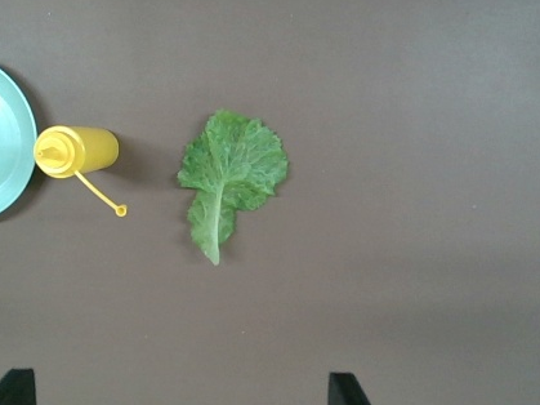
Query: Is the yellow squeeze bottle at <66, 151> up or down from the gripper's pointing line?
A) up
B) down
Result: A)
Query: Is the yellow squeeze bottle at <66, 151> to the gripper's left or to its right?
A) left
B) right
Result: A)
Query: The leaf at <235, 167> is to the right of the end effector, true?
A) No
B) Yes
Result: B)
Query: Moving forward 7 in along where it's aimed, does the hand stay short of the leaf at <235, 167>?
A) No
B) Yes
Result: B)
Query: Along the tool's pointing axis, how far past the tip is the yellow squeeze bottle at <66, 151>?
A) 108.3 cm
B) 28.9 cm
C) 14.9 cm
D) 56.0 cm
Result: B)
